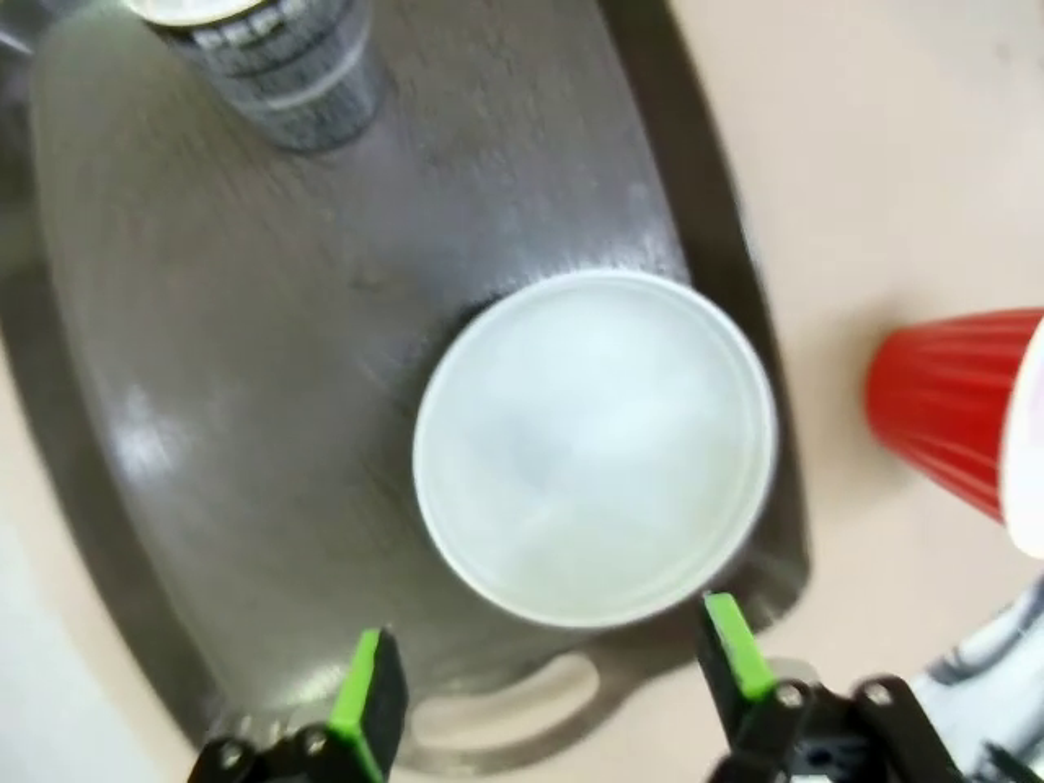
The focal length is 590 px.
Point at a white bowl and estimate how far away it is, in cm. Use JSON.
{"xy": [596, 439], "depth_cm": 22.6}
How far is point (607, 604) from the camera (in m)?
0.19
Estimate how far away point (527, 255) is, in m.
0.21
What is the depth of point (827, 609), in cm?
26.3
